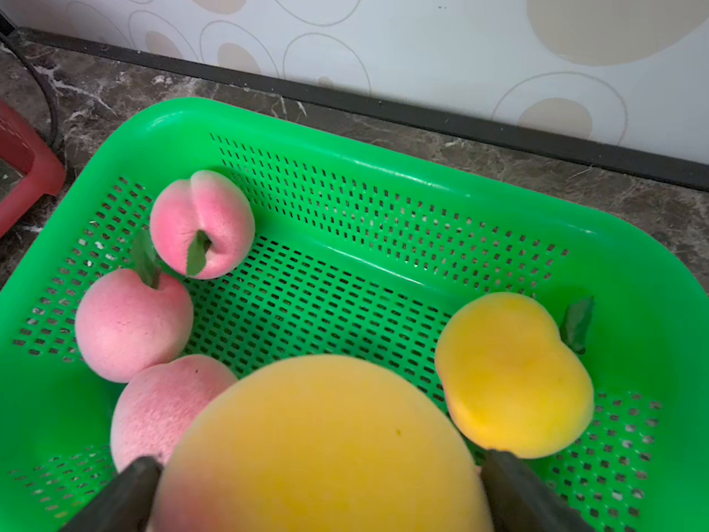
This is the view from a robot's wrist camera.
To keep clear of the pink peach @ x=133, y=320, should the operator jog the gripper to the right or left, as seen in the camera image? right
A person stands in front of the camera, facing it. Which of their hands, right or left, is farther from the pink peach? left
